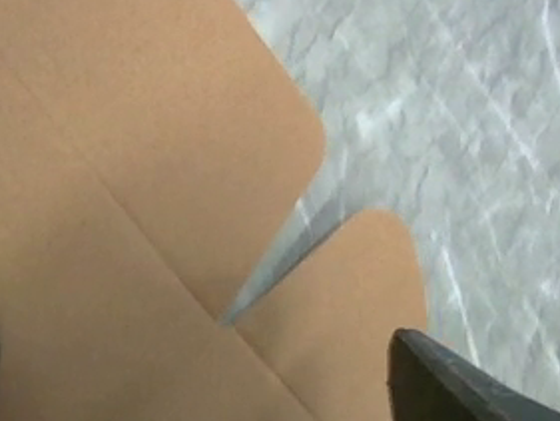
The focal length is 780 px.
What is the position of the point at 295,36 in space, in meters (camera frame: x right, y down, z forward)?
(0.004, -0.049, 0.226)

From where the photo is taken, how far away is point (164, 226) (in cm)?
18.4

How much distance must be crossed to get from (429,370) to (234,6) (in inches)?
4.94

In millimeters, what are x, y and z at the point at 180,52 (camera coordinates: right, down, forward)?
(-26, -40, 200)

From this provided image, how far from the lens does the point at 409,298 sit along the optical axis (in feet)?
0.741

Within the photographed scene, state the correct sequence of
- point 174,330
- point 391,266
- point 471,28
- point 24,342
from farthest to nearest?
1. point 471,28
2. point 391,266
3. point 174,330
4. point 24,342

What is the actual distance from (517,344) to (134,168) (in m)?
0.137

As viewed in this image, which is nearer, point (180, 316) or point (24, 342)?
point (24, 342)

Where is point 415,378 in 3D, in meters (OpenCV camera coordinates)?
(0.023, 0.029, 0.134)

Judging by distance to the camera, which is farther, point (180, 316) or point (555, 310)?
point (555, 310)

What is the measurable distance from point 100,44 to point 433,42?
120mm

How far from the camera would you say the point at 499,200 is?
261mm

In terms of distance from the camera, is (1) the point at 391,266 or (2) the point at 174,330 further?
(1) the point at 391,266

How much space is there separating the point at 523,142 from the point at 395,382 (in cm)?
15.2

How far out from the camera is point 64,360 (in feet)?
0.530

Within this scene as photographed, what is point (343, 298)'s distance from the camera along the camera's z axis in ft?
0.692

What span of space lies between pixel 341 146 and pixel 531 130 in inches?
3.54

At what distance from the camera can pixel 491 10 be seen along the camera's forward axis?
0.934ft

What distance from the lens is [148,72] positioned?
193mm

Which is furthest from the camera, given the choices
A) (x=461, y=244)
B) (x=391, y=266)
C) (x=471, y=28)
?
(x=471, y=28)

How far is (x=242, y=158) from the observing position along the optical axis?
0.203 metres

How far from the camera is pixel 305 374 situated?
0.197 meters
